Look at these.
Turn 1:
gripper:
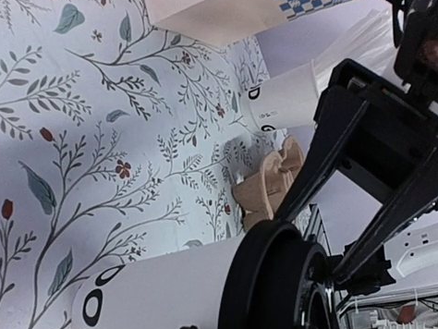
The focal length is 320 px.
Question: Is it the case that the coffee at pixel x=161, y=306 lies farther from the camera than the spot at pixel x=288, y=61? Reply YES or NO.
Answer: NO

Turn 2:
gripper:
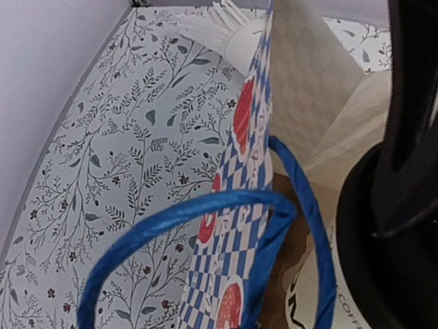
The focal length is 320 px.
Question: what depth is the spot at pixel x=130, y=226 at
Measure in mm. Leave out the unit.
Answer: 436

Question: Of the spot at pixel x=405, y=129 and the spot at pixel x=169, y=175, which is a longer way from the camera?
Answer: spot at pixel x=169, y=175

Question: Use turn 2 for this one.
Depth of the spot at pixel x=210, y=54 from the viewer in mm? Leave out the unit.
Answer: 534

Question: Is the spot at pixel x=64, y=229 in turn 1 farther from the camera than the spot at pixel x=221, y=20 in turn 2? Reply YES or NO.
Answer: NO

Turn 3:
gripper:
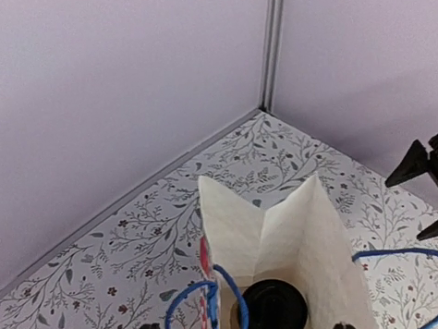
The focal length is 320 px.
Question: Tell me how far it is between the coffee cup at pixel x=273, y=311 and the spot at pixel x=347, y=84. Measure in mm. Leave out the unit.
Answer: 576

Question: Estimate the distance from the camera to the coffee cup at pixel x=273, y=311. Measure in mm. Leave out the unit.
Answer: 347

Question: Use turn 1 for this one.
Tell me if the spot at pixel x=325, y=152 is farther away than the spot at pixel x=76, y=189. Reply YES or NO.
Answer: NO

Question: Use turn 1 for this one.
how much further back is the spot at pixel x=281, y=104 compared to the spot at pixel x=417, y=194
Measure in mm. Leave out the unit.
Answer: 261

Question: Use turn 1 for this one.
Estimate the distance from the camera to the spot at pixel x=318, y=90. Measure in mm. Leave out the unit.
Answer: 358

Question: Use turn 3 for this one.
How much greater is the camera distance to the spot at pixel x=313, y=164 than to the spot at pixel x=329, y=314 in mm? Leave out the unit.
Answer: 432

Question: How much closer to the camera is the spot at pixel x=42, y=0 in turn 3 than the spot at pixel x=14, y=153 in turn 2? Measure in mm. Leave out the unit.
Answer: 149

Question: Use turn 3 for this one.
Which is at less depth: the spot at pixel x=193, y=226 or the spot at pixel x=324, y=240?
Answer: spot at pixel x=324, y=240

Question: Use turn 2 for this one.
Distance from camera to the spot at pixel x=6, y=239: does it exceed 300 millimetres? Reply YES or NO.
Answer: YES

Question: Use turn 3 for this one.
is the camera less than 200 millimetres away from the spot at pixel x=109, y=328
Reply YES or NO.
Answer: NO

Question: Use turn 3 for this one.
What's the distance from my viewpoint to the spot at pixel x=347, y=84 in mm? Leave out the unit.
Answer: 708

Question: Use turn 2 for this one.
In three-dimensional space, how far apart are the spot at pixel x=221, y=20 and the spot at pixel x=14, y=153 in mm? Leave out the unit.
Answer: 440

